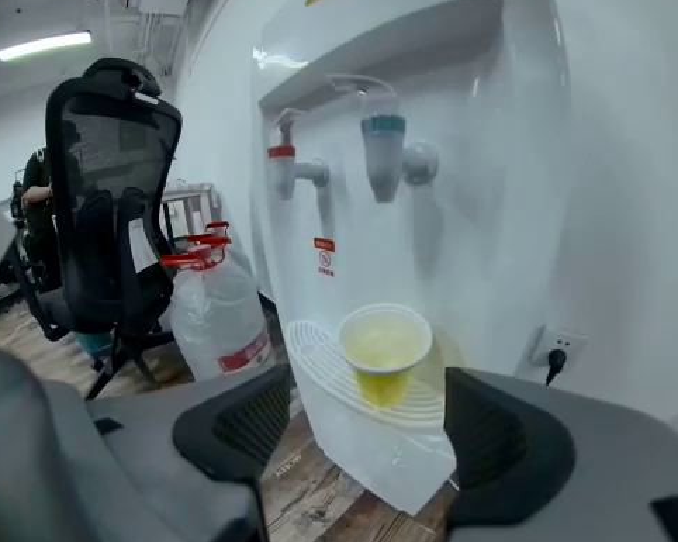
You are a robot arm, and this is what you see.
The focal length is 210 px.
the white ribbed drip tray at (320, 380) depth (from camera):
20.8 centimeters
the red tap at (286, 164) camera distance:
16.4 centimeters
viewer distance to pixel (440, 92):
9.4 centimeters
the teal tap at (383, 149) camera distance:
9.3 centimeters
